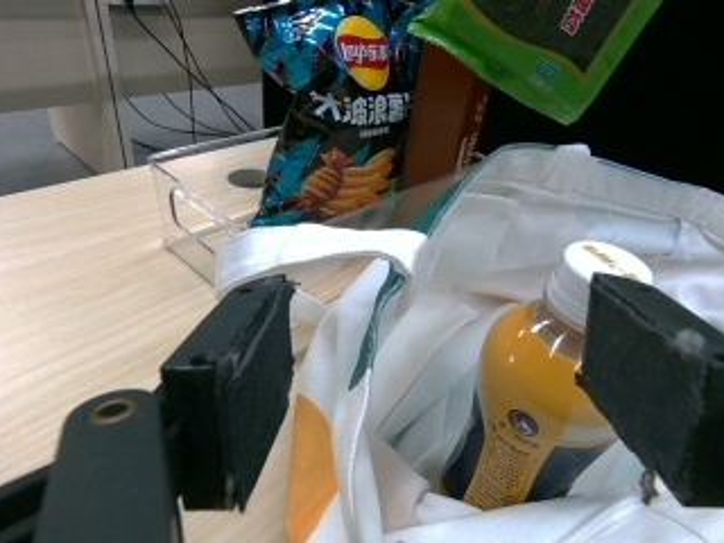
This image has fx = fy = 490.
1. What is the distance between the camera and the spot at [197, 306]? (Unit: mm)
Approx. 369 millimeters
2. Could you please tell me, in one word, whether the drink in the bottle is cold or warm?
Unknown
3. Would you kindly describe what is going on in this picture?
Two black gripper jaws are positioned over an open white fabric bag that holds a bottle with a white cap and an orange-yellow upper part. Behind the bag, a blue Lay's bag, a brown box and a green package can be seen near a clear plastic tray on a light wooden table. Some dark cables hang in the background.
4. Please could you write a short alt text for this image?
A black gripper reaches over a white fabric bag with a bottle inside, with packaged snacks behind it on a wooden table.
